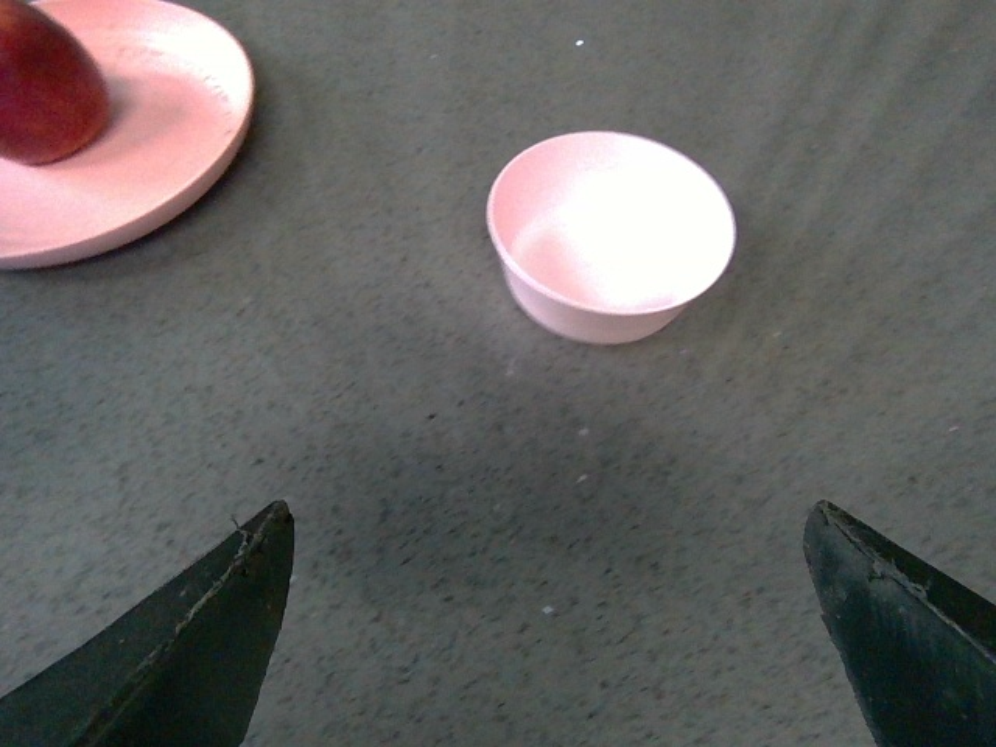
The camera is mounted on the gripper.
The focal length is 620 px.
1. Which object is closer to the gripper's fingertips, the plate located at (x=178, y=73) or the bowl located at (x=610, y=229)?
The bowl
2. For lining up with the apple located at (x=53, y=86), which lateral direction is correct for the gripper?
Left
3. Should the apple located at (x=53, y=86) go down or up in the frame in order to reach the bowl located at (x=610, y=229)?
Down
